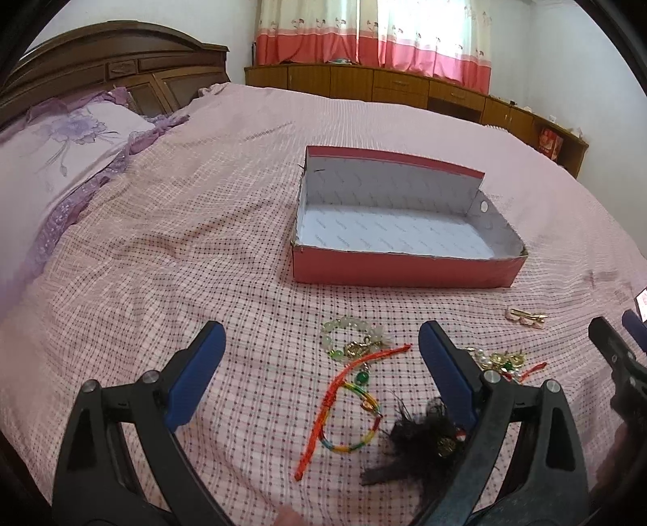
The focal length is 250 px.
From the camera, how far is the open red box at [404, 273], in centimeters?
Roughly 22.3 centimeters.

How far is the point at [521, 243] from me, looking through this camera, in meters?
Roughly 0.233 meters.

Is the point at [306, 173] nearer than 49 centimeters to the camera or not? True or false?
True.

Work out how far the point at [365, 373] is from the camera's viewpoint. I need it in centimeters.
Roughly 17.0 centimeters.

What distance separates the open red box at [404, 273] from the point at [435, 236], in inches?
Roughly 4.9 inches.

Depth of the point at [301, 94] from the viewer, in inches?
Roughly 40.4 inches.

